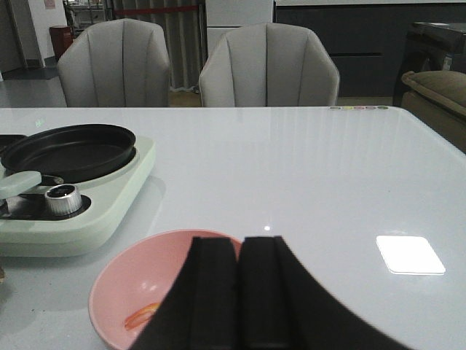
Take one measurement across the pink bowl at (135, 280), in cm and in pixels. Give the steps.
Real size ≈ 12.6 cm
Edge pixels: (93, 326), (207, 230)
Size in pixels = √((207 − 93)² + (326 − 230)²) = 149 px
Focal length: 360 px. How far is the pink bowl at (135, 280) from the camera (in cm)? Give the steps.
Depth = focal length × real size ÷ size in pixels = 360 × 12.6 ÷ 149 = 30.4 cm
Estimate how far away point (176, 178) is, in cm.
56.4
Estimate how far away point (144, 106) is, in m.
1.59
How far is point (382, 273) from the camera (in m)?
0.37
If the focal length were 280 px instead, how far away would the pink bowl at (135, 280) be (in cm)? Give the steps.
Depth = focal length × real size ÷ size in pixels = 280 × 12.6 ÷ 149 = 23.7 cm
